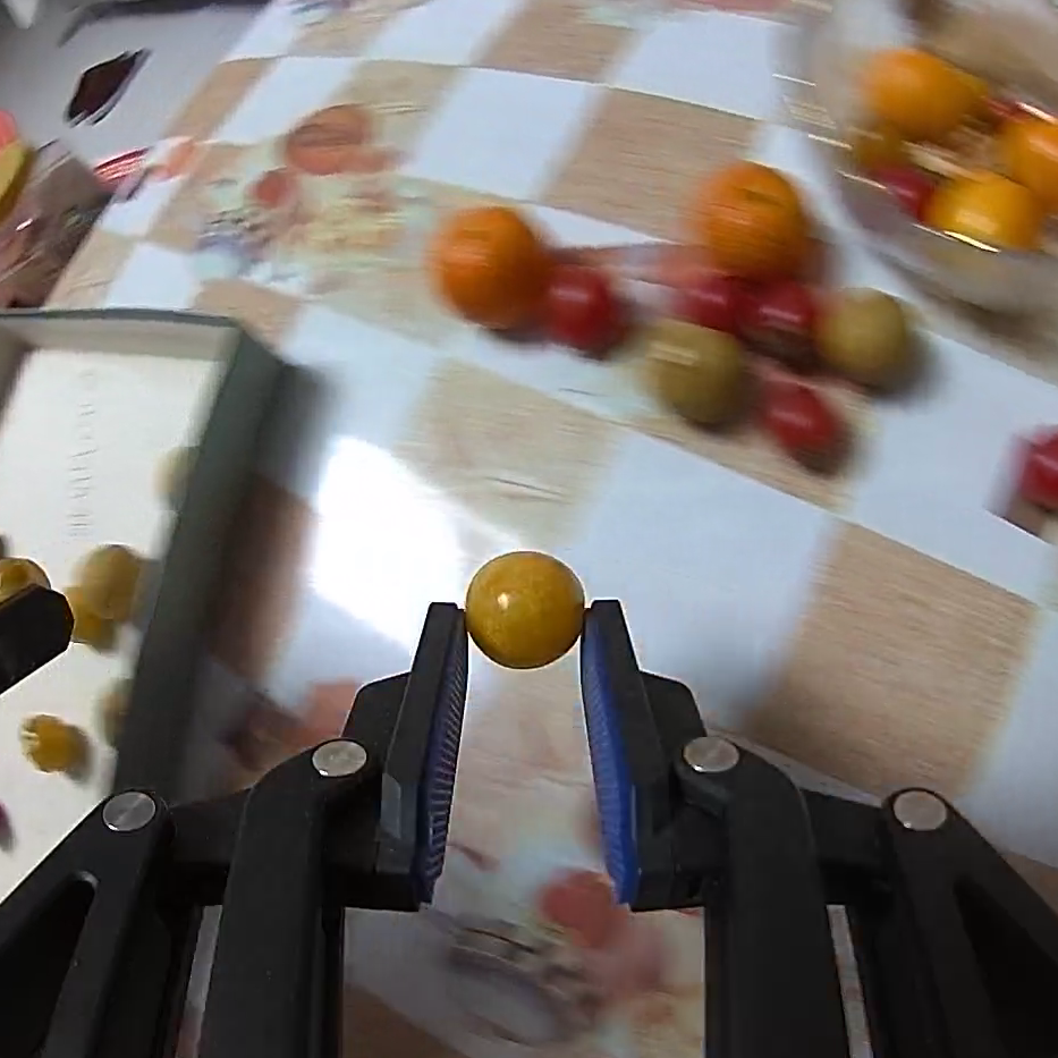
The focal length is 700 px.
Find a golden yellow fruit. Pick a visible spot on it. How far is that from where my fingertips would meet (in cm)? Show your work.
Where the fingertips would meet: pixel (525, 641), depth ~ 12.9 cm
Golden yellow fruit: pixel (525, 609), depth ~ 11.5 cm
Ahead = object depth - fingertip depth = 11.5 - 12.9 = -1.4 cm
Right of the fingertips ~ 0.0 cm
Down from the fingertips ~ -1.0 cm
Total distance = sqrt(ahead**2 + right**2 + down**2) = sqrt((-1.4)**2 + 0.0**2 + (-1.0)**2) = 1.7 cm
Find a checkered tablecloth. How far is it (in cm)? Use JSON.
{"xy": [875, 651], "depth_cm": 15.7}
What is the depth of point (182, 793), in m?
0.201
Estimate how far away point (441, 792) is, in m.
0.082
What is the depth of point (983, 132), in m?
0.169
